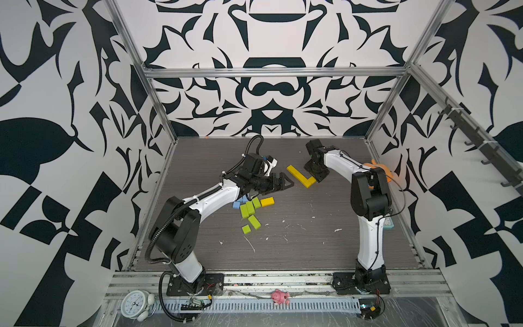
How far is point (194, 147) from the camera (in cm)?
122.2
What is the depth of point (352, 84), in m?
1.02
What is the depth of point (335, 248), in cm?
84.5
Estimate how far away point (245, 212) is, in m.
0.92
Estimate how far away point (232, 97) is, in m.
1.07
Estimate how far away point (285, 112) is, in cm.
113.9
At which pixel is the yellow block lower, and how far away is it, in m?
(264, 202), 0.957 m
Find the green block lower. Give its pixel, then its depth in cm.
(252, 219), 90.2 cm
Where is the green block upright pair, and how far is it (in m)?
(246, 209), 0.931 m
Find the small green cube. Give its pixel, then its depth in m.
(246, 228), 0.880 m
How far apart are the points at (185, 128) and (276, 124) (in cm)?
53.2
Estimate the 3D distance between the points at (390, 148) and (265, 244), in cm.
81.0
